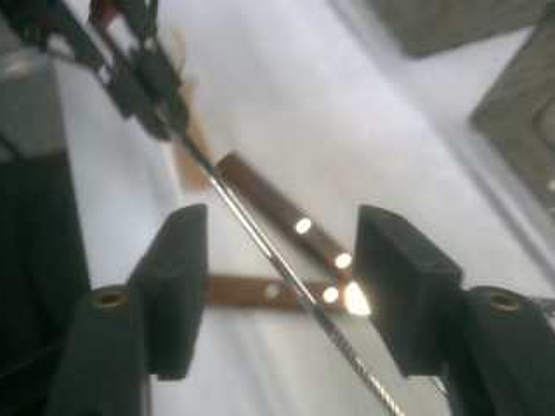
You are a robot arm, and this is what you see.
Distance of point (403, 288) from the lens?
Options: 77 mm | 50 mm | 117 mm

77 mm

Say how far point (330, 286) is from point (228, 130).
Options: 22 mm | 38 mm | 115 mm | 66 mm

115 mm

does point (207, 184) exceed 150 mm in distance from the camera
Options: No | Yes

Yes

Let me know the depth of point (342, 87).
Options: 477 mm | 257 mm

257 mm

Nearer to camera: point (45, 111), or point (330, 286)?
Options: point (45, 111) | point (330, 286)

point (330, 286)

